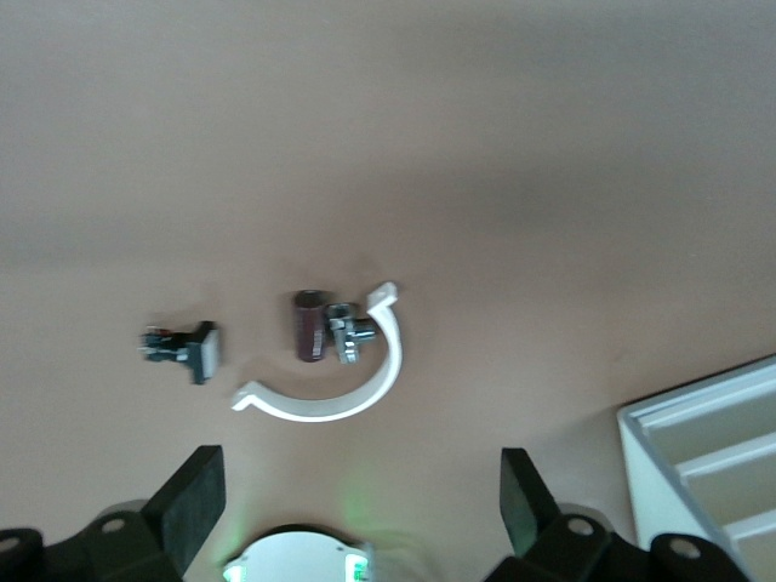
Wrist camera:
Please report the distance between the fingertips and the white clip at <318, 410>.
Around 0.328 m
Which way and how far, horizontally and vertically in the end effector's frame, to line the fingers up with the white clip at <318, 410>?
Left 0.066 m; down 0.082 m
